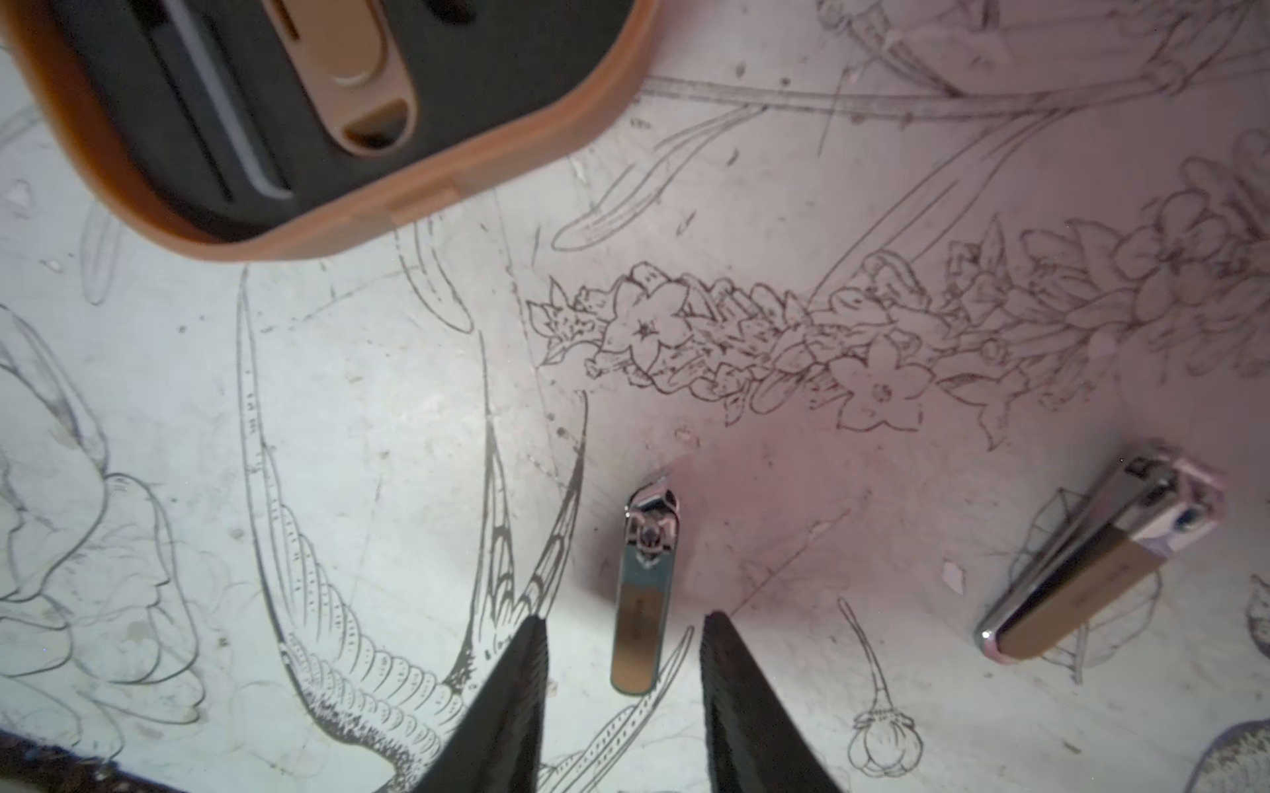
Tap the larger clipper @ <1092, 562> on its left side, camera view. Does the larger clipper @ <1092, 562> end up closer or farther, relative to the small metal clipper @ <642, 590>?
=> farther
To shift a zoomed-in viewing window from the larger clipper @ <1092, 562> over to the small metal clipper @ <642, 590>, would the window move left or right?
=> left
